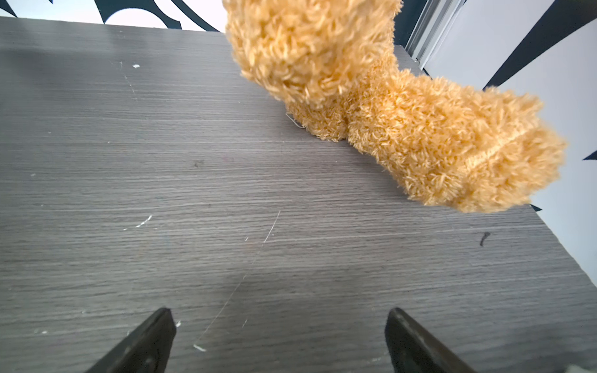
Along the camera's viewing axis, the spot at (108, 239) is 14.1cm out.
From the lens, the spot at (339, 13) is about 7.6cm away.
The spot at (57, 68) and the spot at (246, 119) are 23.7cm apart.
